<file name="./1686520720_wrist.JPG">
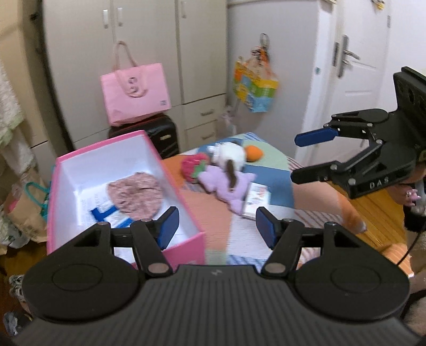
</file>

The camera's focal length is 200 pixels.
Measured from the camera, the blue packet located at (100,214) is 33.1cm away.
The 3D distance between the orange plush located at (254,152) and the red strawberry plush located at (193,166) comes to 16.2cm.
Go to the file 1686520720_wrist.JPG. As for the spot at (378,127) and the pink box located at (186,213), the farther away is the pink box located at (186,213).
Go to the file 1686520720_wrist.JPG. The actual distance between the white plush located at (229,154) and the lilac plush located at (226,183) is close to 6.6cm.
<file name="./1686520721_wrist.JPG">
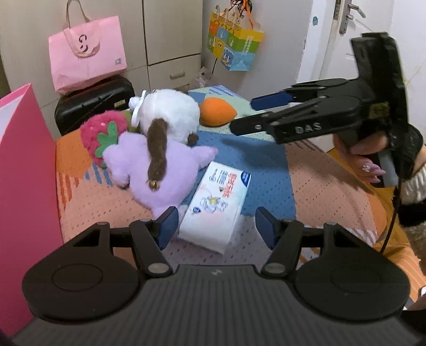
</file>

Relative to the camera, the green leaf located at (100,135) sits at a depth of 18.9cm.
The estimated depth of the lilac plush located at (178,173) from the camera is 17.5cm.
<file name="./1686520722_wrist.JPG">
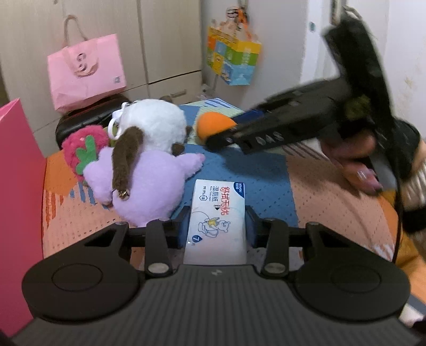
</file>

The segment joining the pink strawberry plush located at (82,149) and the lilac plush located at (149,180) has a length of 9.1cm.
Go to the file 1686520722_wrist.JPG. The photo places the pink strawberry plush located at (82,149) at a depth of 17.2cm.
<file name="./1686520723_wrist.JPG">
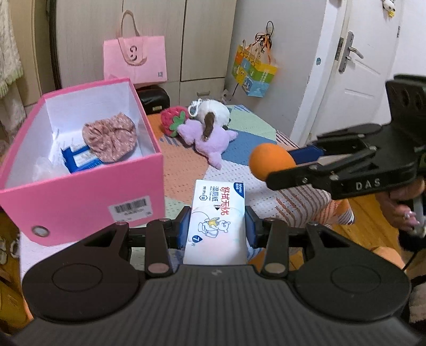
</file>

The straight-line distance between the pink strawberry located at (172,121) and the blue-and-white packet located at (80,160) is 19.5cm.
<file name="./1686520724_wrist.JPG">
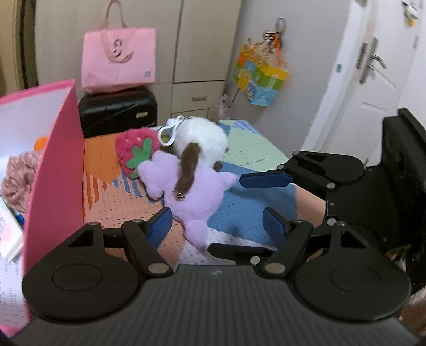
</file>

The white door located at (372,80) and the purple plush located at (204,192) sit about 94.1cm from each other.
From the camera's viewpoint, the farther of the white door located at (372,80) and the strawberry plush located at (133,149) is the white door.
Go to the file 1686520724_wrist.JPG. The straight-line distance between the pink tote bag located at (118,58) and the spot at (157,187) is 71.3cm.
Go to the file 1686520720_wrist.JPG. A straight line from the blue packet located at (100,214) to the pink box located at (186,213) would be 20.6cm long.
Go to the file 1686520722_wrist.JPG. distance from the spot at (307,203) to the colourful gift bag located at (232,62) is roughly 68.0cm
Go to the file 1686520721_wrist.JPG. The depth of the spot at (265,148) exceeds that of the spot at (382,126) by 10.9cm.
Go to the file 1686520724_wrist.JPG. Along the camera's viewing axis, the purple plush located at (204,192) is 20.4cm out.
